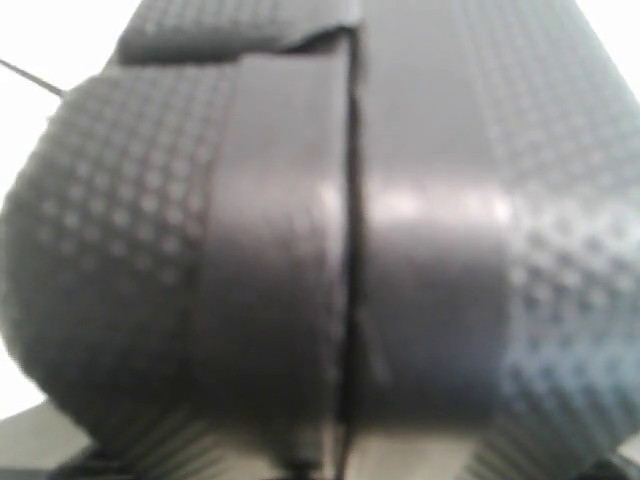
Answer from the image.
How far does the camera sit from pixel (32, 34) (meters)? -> The depth is 0.312 meters.
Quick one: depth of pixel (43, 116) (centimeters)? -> Estimated at 27.7 centimeters.
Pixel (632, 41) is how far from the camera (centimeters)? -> Its depth is about 49.1 centimeters.
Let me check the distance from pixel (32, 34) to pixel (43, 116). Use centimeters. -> Roughly 7.4 centimeters in a straight line.
